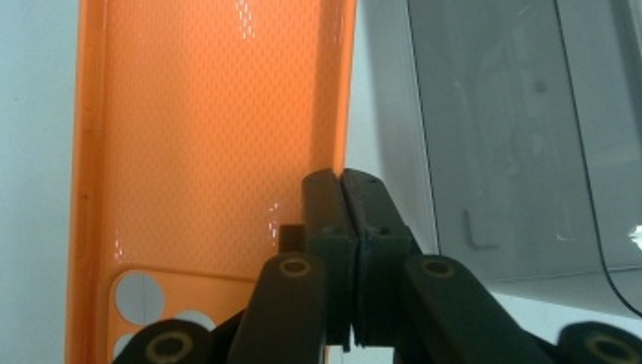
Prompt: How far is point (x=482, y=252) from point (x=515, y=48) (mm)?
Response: 127 millimetres

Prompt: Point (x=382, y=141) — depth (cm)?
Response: 22.1 centimetres

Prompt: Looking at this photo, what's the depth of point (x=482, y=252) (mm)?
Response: 221 millimetres

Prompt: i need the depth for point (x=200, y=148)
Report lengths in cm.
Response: 11.5 centimetres

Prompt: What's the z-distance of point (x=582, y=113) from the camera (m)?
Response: 0.255 metres

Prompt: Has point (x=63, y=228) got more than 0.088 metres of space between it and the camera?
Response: yes

